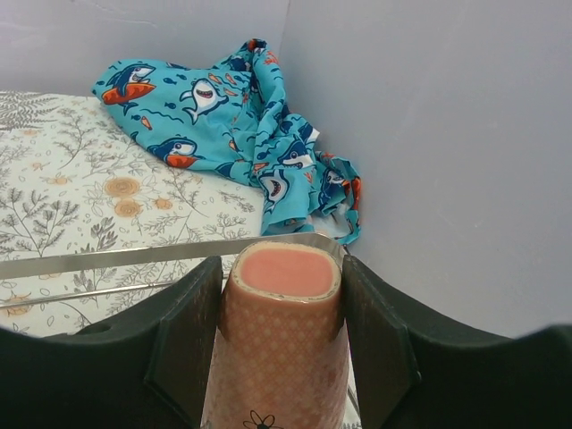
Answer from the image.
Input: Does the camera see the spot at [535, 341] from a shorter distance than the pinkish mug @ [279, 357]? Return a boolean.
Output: true
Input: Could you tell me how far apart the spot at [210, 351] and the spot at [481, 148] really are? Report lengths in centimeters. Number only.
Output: 26
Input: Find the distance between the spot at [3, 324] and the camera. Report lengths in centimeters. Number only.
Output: 27
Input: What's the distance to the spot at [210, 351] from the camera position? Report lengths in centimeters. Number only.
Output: 12
